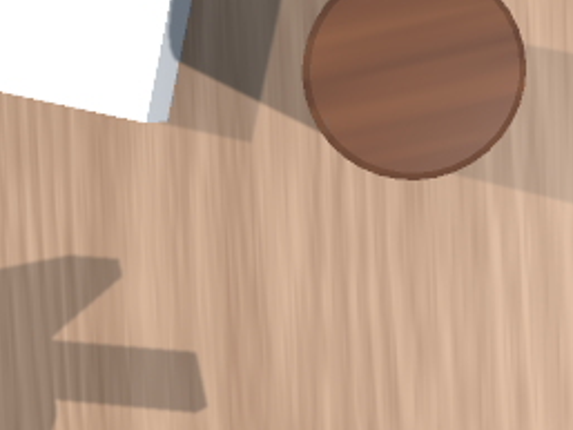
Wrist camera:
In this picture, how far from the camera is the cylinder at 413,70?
approx. 11.1 centimeters
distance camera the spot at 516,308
approx. 18.8 centimeters
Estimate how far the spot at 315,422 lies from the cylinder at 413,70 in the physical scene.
approx. 11.4 centimeters
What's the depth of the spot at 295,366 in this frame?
approx. 19.3 centimeters
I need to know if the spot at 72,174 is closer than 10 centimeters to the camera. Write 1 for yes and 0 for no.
0
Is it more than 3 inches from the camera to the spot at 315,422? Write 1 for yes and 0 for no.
1
